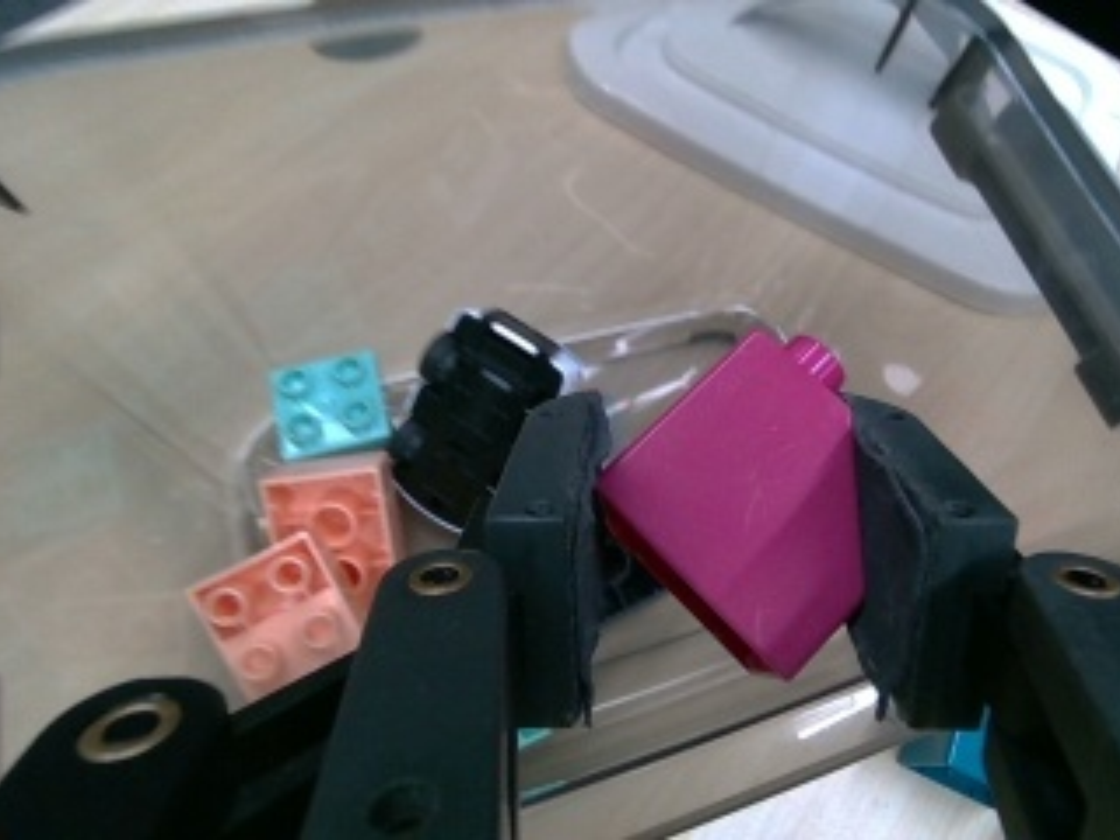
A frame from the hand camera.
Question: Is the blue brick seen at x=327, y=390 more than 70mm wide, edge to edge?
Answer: no

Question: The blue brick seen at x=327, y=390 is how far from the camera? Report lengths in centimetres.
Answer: approx. 23.2cm

